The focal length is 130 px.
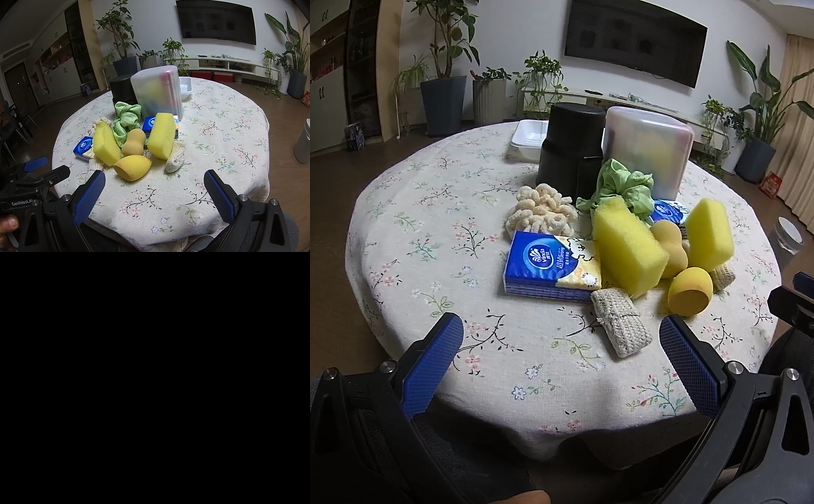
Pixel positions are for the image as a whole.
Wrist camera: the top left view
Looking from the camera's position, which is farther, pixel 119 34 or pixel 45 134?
pixel 119 34

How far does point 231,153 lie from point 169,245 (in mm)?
181

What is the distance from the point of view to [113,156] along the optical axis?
197mm

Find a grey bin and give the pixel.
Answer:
[306,141]

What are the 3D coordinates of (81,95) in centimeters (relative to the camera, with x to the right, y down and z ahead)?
(-171.7, -73.9, 259.1)

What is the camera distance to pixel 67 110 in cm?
206.0

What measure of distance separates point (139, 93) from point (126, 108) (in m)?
0.054

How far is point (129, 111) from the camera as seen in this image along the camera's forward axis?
249 millimetres

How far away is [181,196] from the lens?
0.153 m

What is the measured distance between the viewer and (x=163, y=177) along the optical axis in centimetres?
18.5

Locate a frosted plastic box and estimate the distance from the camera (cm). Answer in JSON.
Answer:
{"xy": [159, 91], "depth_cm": 26.3}

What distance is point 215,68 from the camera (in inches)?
68.19

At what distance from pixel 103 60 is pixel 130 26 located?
85.3 centimetres

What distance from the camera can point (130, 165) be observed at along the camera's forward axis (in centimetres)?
16.9

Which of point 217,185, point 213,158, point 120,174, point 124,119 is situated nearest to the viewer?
point 217,185

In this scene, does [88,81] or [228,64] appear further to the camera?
[88,81]

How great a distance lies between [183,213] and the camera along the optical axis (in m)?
0.131

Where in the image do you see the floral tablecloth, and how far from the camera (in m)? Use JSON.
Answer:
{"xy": [226, 137], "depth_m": 0.232}

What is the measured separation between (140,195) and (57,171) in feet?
0.386

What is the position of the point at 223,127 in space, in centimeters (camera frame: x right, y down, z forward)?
(15.3, 0.1, 25.8)
